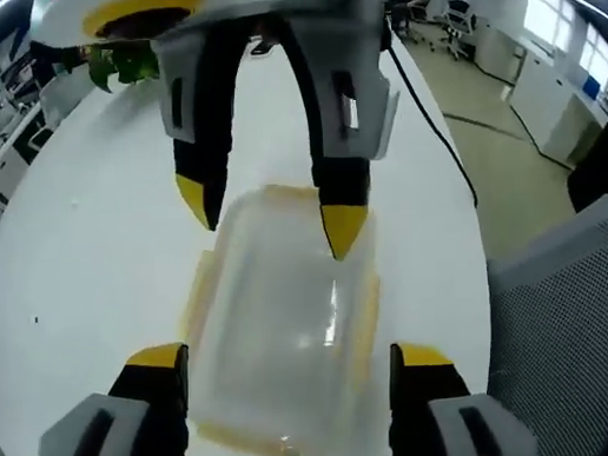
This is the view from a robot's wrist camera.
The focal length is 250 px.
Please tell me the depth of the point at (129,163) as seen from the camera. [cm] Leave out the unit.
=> 33.1
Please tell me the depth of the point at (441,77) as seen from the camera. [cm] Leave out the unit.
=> 189.7
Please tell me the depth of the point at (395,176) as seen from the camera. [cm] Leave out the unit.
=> 27.7
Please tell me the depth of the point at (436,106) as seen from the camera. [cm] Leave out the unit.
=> 35.9
